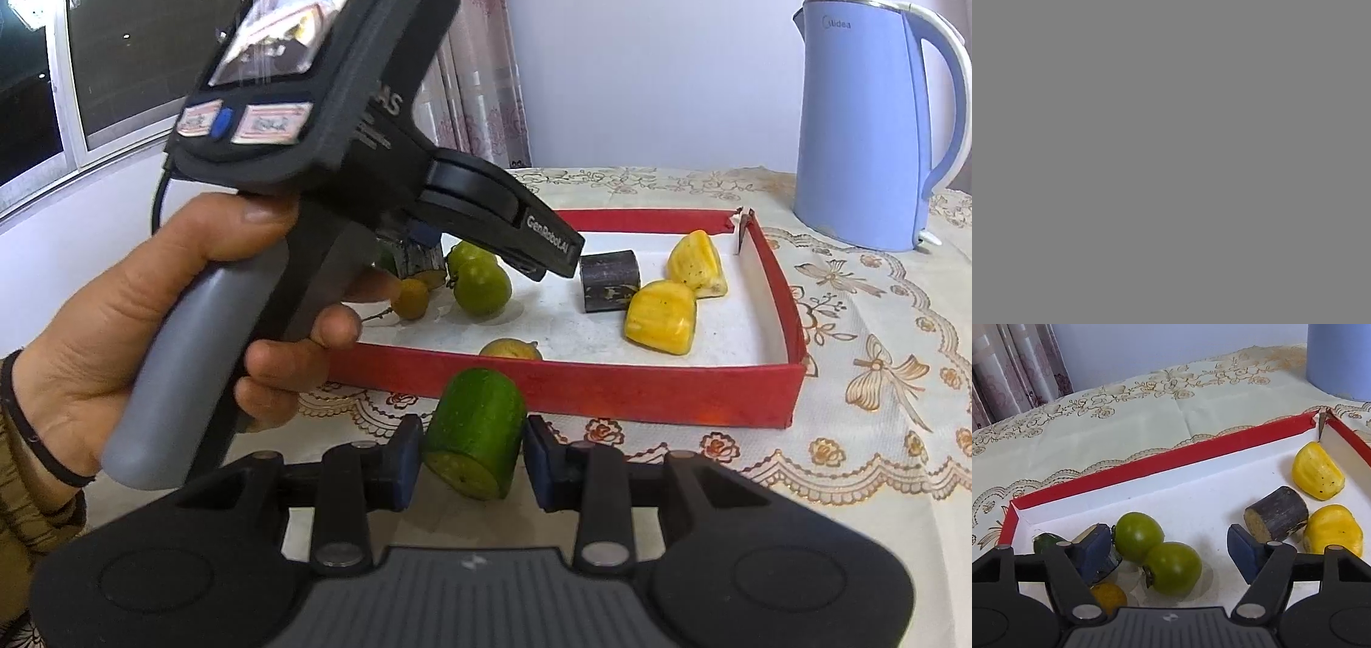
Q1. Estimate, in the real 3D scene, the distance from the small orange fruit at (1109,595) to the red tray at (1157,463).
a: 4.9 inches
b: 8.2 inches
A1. a

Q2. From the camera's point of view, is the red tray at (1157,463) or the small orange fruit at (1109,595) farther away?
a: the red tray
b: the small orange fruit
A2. a

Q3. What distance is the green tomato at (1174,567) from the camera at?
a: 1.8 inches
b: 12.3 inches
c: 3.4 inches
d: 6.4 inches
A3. d

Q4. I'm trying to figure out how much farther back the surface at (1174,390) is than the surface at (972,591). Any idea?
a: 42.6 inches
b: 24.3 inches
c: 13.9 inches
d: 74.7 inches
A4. c

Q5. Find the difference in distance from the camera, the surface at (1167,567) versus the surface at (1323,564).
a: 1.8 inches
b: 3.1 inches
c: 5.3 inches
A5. b

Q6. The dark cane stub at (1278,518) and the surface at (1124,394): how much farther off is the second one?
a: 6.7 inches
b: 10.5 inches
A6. b

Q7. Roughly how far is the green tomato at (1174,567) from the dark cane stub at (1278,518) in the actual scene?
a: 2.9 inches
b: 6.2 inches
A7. a

